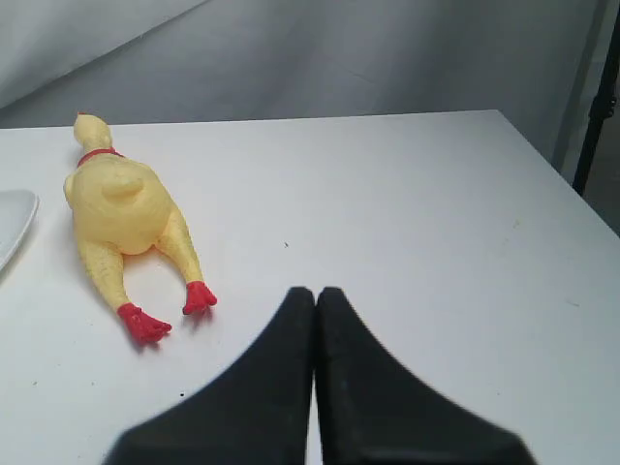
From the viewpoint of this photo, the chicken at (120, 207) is 15.0 in away.
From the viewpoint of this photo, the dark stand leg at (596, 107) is 31.7 in away.
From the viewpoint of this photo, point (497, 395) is 11.9 in away.
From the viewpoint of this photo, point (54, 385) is 12.4 in away.
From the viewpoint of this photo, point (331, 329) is 3.6 in away.
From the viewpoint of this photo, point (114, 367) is 12.8 in away.
